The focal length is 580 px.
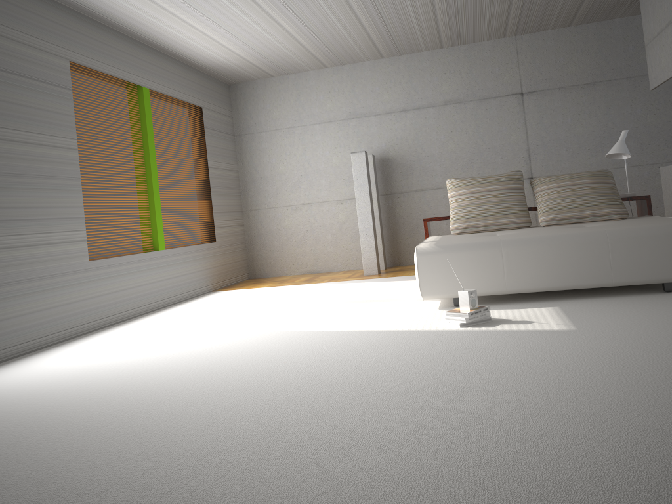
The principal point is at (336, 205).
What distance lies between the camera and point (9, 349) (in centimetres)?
449

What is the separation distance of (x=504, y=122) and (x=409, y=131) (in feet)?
4.53

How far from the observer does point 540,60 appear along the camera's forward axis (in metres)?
8.25

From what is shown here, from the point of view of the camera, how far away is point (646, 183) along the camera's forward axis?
7936 mm

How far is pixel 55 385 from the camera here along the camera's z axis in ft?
11.5

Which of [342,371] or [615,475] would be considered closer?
[615,475]

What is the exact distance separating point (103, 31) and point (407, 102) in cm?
436

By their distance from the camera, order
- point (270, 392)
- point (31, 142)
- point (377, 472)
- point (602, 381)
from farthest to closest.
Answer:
point (31, 142)
point (270, 392)
point (602, 381)
point (377, 472)

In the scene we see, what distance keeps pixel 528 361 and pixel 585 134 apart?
6053mm

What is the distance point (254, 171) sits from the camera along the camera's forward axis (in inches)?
364

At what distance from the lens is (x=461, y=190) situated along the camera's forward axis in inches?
238

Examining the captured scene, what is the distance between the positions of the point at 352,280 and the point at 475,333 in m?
3.85

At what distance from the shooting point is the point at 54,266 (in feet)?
16.6

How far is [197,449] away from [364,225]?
578 cm

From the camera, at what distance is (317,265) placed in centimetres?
902

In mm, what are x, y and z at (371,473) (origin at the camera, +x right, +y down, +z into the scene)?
(112, 854, 1848)

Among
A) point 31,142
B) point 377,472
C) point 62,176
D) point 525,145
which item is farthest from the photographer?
point 525,145

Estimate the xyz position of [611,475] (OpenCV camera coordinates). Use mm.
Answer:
(794, 776, 1668)

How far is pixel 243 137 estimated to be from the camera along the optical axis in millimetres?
9296

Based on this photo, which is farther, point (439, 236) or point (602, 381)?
point (439, 236)

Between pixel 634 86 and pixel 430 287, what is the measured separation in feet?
17.1

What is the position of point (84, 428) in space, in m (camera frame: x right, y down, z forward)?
(-1.14, 1.00, 2.62)

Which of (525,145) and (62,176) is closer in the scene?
(62,176)
